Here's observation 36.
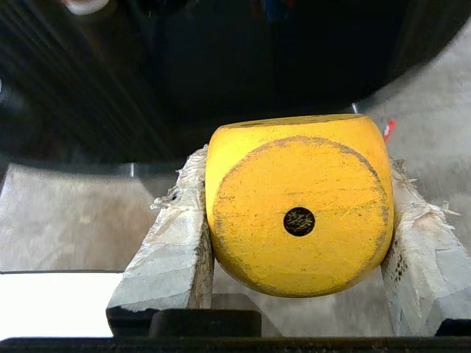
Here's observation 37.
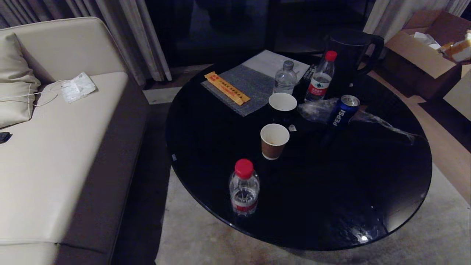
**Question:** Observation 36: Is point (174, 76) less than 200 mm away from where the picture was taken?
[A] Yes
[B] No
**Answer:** [B]

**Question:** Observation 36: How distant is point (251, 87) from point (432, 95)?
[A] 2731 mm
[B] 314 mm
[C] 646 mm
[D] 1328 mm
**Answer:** [C]

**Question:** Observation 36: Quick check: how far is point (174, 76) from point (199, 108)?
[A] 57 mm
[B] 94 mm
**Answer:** [A]

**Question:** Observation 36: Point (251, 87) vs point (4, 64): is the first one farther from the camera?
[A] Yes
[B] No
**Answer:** [B]

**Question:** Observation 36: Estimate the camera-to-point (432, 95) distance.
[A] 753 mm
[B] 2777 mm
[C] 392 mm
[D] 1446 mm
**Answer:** [A]

